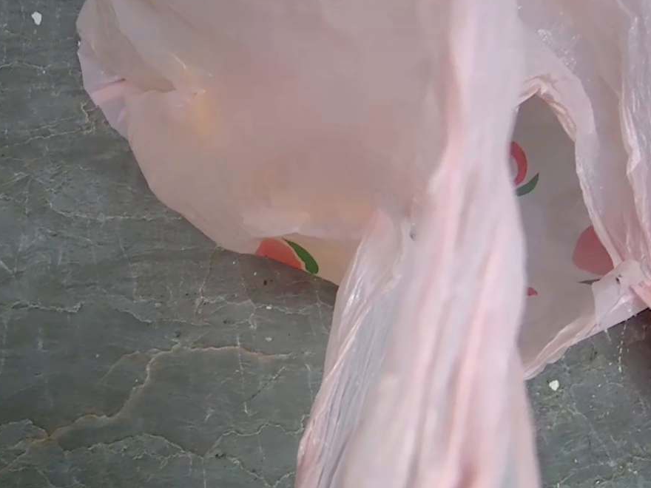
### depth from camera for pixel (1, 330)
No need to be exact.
approximately 26 cm

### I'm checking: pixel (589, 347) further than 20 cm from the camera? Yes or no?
yes

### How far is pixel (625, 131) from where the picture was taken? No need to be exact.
approximately 25 cm

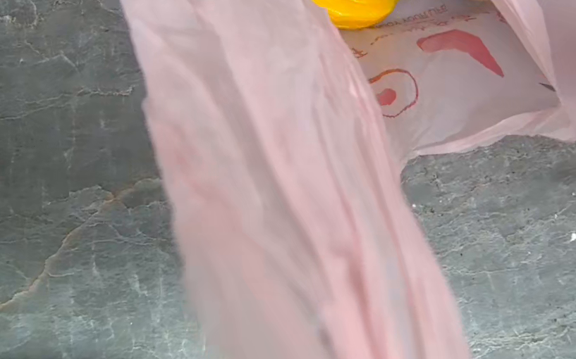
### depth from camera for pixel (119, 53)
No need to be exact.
approximately 33 cm

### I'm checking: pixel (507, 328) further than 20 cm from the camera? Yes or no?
yes

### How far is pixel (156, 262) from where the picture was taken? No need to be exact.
approximately 32 cm

